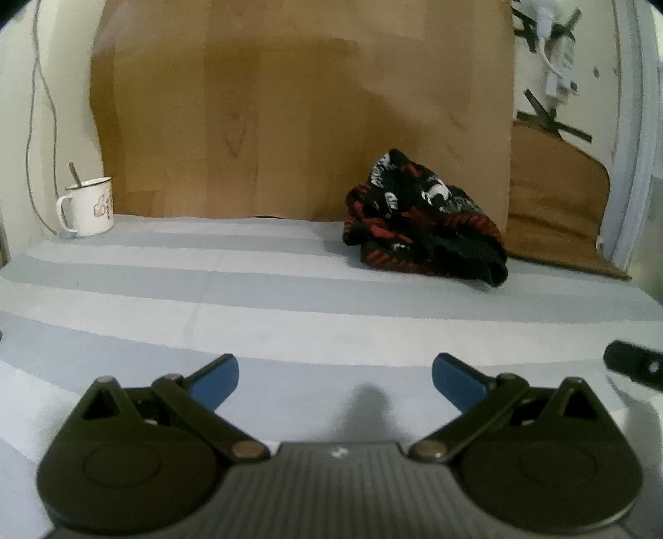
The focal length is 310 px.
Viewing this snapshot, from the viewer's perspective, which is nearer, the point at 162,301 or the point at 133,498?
the point at 133,498

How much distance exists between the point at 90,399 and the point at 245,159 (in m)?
0.49

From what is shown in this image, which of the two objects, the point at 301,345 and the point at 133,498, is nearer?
the point at 133,498

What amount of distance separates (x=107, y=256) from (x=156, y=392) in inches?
13.87

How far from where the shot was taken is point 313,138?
0.48 metres

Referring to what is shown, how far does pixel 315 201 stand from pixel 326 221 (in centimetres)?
4.0

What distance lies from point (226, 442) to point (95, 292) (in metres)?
0.28

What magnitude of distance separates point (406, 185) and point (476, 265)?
133mm

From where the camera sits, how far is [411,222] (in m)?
0.34

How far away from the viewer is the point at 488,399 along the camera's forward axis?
0.08 m

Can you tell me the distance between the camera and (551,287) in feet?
1.20

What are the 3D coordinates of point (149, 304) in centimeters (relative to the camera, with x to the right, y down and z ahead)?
(-17.1, 1.9, 23.9)

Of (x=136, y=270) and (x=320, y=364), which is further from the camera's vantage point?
(x=136, y=270)

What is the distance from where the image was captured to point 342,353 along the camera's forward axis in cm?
21.7

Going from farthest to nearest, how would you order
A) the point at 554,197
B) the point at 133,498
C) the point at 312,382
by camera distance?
the point at 554,197, the point at 312,382, the point at 133,498

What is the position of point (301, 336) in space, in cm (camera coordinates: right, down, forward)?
(-3.0, 4.0, 23.0)

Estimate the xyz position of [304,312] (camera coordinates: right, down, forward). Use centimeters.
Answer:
(-3.1, 2.4, 25.7)

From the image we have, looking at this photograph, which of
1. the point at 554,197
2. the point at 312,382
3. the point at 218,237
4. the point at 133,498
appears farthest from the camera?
the point at 554,197

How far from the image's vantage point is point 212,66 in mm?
398

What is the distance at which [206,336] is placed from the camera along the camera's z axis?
0.21 m

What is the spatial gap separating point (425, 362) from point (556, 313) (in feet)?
0.69

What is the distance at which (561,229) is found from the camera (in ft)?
1.83

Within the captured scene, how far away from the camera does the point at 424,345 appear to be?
23.4 centimetres
